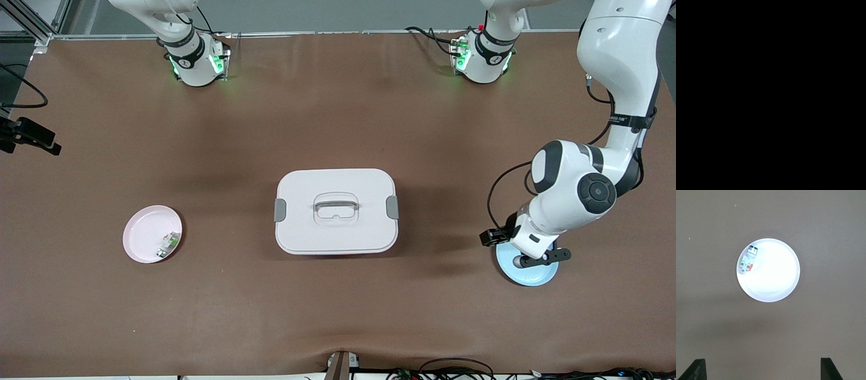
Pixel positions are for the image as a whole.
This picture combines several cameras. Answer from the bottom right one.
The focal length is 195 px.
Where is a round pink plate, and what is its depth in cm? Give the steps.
Location: (775, 278)
Opposite edges: (768, 238), (768, 302)
Apparent size = 302 - 238 = 64 px
True size ≈ 18.6 cm
Distance = focal length * true size / apparent size = 195 * 18.6 / 64 = 56.7 cm
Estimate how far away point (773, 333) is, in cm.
60.5
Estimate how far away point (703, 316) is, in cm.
60.1
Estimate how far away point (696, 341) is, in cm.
60.9
